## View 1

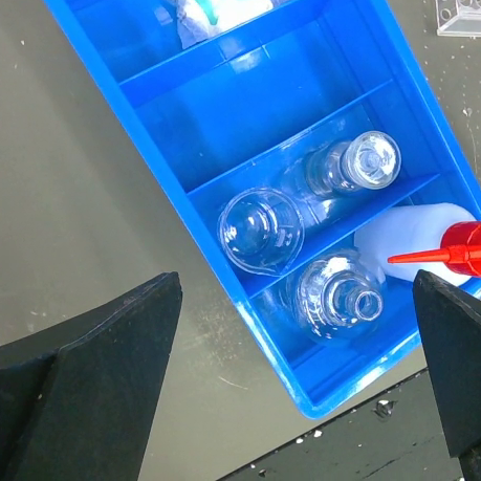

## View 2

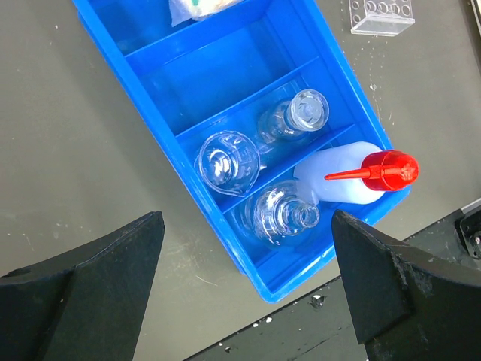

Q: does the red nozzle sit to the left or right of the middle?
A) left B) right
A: B)
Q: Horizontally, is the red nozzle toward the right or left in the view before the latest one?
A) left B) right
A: B)
